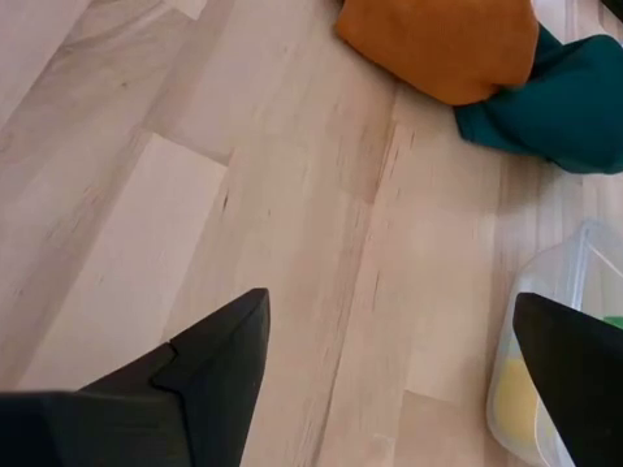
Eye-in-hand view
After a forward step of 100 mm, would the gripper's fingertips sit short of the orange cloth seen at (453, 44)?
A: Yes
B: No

A

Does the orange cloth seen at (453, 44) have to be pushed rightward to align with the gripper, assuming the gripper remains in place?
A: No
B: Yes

A

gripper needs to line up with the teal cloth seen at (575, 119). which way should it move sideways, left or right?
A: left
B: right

B

